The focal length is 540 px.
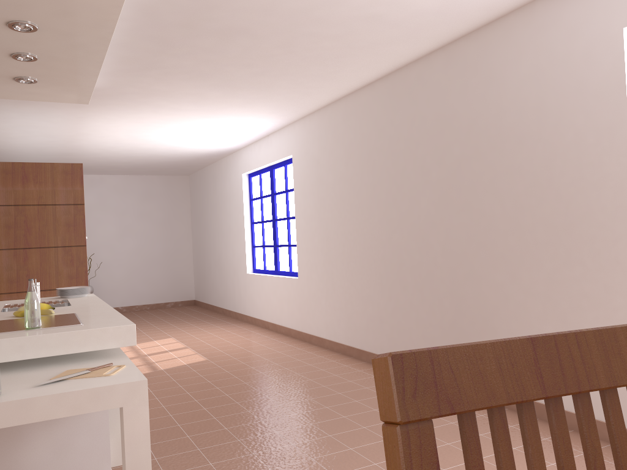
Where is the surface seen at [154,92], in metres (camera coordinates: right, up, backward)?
(-1.38, 1.24, -4.71)

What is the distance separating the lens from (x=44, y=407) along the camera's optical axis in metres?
1.94

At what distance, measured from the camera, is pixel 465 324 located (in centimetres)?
383

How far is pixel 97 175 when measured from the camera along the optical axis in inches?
383

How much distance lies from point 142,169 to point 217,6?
6676mm

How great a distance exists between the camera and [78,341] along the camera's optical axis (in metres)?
2.43

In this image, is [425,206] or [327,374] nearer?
[425,206]

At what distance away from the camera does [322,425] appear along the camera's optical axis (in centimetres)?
337

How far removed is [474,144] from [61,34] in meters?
2.63

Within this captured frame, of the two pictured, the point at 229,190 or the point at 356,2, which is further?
the point at 229,190

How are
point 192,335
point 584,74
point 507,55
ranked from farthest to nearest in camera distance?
point 192,335
point 507,55
point 584,74

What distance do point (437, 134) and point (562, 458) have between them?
3727 mm

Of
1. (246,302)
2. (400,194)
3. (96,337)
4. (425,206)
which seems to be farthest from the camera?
(246,302)

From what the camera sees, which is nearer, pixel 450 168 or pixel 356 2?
pixel 356 2

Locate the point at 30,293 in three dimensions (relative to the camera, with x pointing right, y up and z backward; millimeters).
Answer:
(-1323, -274, -2542)

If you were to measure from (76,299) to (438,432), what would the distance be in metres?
2.68

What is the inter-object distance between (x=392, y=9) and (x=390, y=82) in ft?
4.27

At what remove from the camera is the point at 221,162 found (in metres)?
8.65

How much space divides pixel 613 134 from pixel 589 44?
1.69 feet

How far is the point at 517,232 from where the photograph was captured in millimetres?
3387

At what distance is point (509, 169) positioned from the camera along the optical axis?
3.42m

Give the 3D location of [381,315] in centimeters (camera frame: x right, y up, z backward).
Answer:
(60, -71, -477)

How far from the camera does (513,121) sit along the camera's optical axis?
3.38m
